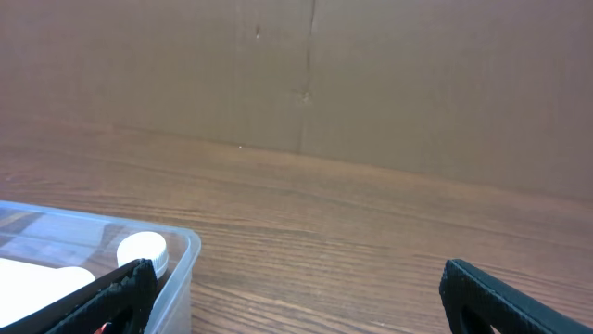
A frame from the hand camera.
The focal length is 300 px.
How distant is the white cap @ [143, 245] from the gripper fingertips, in centimeters?
Answer:
14.9 cm.
